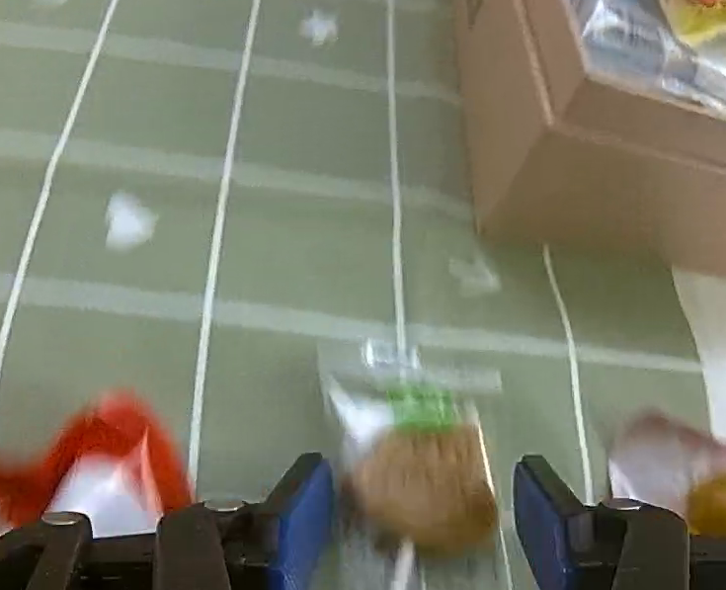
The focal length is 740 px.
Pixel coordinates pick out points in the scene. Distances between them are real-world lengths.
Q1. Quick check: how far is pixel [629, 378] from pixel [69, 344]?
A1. 15.4 cm

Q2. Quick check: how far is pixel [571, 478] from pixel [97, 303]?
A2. 12.9 cm

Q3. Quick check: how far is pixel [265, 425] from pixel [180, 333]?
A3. 3.1 cm

